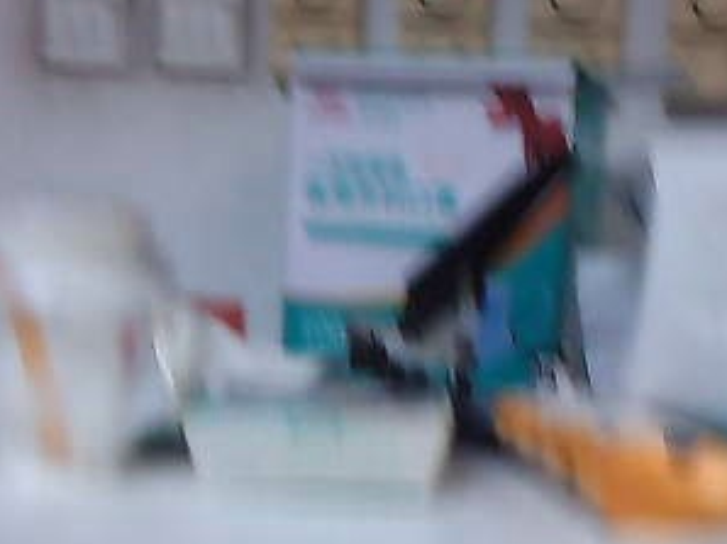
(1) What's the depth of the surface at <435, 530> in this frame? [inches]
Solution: 19.6 inches.
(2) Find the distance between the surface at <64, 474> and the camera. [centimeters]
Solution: 53.6 centimeters.
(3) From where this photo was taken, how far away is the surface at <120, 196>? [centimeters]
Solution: 125.4 centimeters.
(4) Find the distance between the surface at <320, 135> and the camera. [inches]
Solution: 38.8 inches.
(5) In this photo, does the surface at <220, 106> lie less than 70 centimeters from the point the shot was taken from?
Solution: No.
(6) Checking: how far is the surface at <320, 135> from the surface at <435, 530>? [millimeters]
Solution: 545 millimeters.
